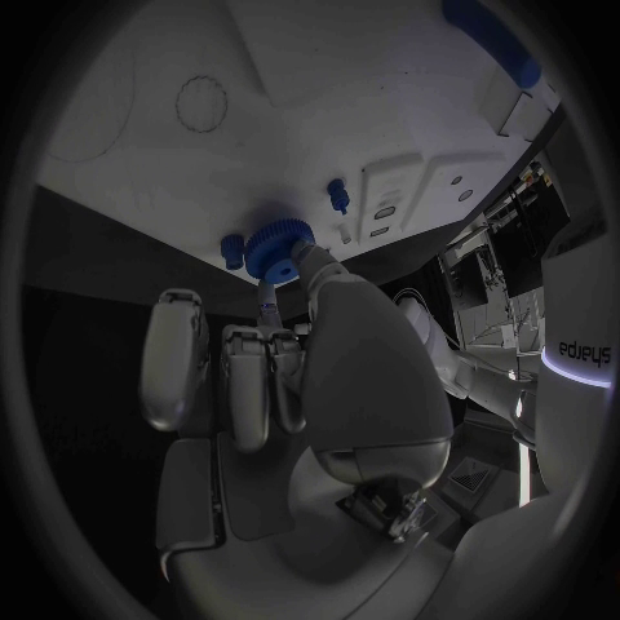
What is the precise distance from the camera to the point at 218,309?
1.045 feet

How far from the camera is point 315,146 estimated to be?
0.087 m

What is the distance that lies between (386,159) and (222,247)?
14.6 centimetres

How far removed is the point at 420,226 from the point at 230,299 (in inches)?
12.78

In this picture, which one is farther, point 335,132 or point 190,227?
point 190,227

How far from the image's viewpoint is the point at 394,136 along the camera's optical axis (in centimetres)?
8.5

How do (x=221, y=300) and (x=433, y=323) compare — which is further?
(x=433, y=323)

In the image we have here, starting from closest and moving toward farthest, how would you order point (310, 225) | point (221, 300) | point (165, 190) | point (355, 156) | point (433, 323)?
point (165, 190) < point (355, 156) < point (310, 225) < point (221, 300) < point (433, 323)

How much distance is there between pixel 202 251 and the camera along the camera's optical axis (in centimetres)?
14.2

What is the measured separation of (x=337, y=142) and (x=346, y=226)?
3.97 inches

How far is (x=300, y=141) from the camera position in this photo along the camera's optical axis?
0.268 ft

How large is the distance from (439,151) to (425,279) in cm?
147.9

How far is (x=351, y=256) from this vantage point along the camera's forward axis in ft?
0.903

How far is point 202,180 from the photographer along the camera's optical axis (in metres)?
0.081

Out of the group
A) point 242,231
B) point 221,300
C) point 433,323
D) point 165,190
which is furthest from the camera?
point 433,323

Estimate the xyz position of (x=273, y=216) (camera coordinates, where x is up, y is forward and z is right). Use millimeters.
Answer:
(63, 137, -27)

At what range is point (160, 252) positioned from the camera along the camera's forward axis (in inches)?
4.66

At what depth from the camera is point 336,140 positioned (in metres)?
0.085

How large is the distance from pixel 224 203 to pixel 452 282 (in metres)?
1.757

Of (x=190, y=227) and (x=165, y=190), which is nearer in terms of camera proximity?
(x=165, y=190)

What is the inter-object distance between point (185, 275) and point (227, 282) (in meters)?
0.063

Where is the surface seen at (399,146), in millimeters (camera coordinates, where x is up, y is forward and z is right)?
(94, 93, 68)

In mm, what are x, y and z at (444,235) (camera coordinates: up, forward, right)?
(131, 300, 310)
